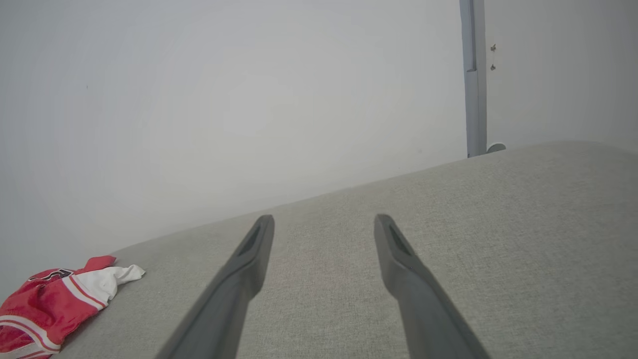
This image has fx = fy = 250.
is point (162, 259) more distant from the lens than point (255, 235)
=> Yep.
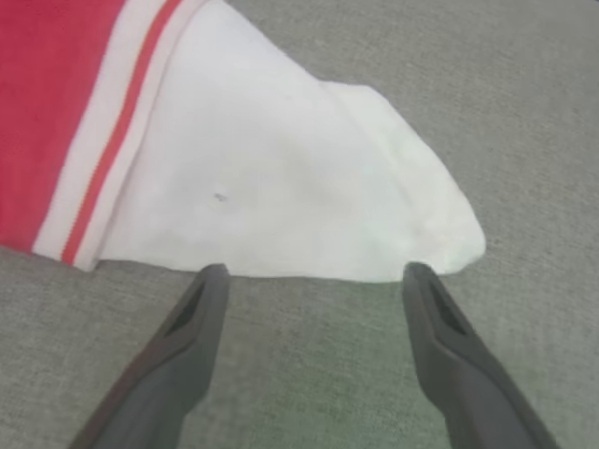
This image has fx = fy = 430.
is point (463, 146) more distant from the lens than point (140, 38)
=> Yep.
